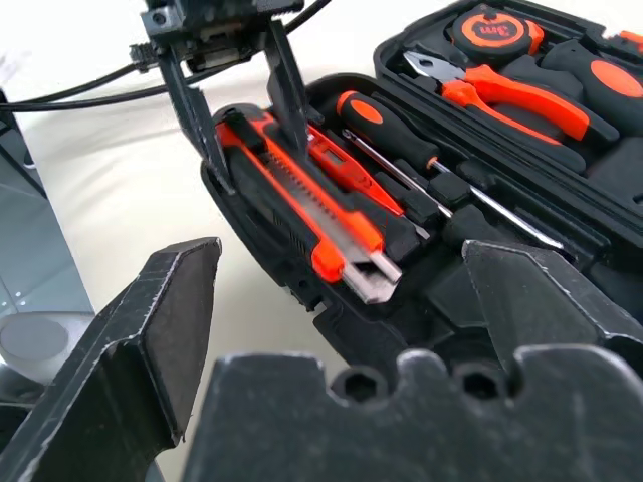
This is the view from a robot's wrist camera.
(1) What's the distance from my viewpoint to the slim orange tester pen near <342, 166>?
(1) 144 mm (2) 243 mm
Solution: (2)
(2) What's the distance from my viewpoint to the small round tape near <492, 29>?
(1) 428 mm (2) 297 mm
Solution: (2)
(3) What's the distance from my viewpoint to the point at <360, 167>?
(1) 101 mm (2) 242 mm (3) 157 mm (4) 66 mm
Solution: (2)
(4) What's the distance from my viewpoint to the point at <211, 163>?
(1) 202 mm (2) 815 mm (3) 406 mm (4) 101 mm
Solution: (1)
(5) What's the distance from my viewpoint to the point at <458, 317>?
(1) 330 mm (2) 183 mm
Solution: (2)
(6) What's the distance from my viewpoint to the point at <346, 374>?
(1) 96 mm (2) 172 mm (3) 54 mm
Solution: (3)
